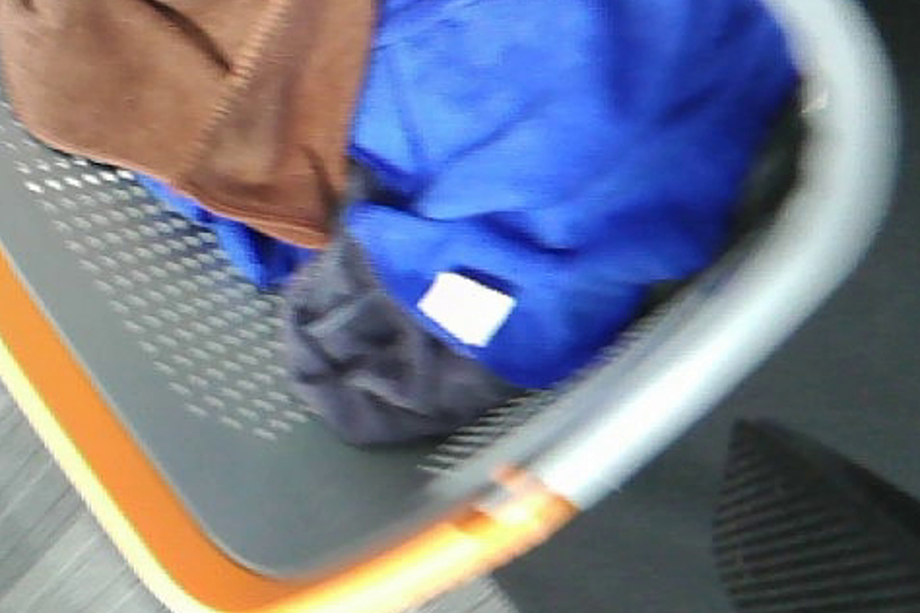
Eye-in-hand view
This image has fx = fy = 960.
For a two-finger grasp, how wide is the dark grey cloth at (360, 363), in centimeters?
Roughly 5.6 centimeters.
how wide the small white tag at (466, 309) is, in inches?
It measures about 1.2 inches.
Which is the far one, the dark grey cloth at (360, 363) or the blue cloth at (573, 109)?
The dark grey cloth is farther.
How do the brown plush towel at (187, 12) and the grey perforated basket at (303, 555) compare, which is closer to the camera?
The grey perforated basket.
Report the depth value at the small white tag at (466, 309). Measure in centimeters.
That's 36.0 centimeters.
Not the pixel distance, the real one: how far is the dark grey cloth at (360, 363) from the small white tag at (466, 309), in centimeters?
~5.3 centimeters
